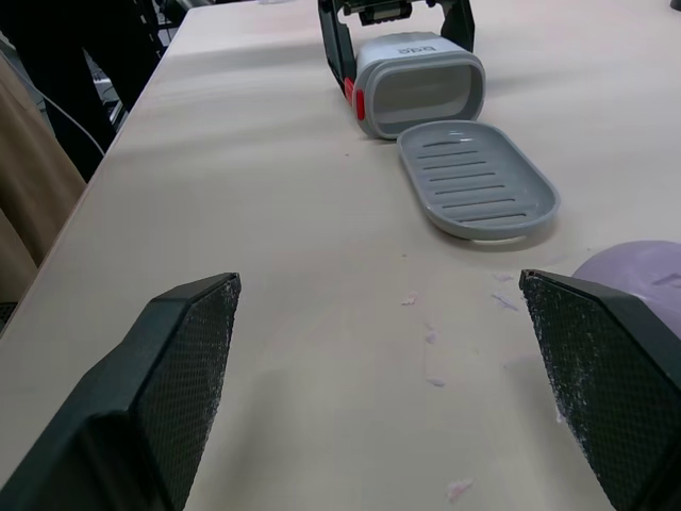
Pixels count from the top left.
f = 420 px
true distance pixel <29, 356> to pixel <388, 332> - 11.8 cm.
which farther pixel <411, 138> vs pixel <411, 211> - Pixel <411, 138>.
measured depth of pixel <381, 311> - 13.9 cm.
